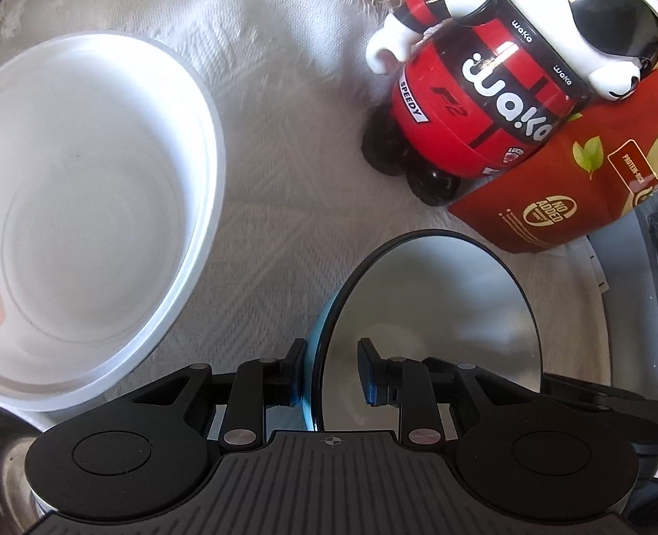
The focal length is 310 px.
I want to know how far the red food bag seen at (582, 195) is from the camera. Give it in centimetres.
That's 16.6 cm.
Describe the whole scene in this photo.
A black gripper reaches over a surface with a pale, wrinkled covering, its jaws at the rim of a blue bowl with a white inside and a dark edge. A large white bowl sits on the left. At the upper right are a red, black and white toy-like figure and a reddish-brown packet.
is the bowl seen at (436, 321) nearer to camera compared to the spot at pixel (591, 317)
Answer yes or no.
yes
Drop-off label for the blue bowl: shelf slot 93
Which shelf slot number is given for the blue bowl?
Slot 93
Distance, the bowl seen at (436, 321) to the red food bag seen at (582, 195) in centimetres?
Approximately 14.4 cm.
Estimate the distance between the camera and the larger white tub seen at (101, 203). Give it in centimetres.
The camera is 14.3 cm from the larger white tub seen at (101, 203).
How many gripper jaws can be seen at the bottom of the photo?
Two
